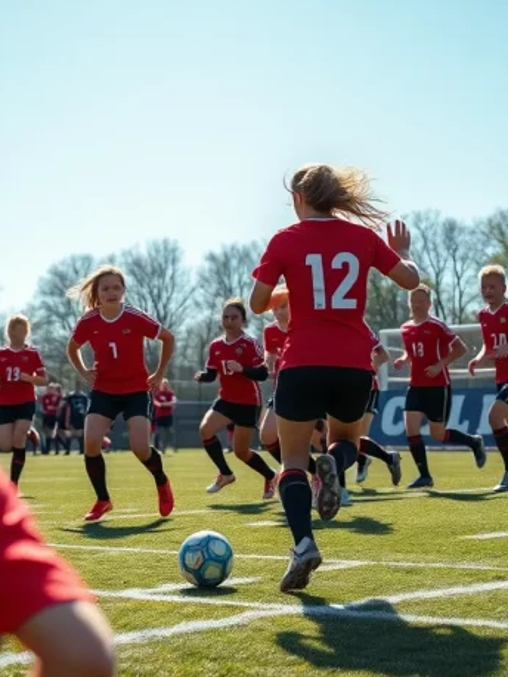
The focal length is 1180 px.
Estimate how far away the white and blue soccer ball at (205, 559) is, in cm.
592.2
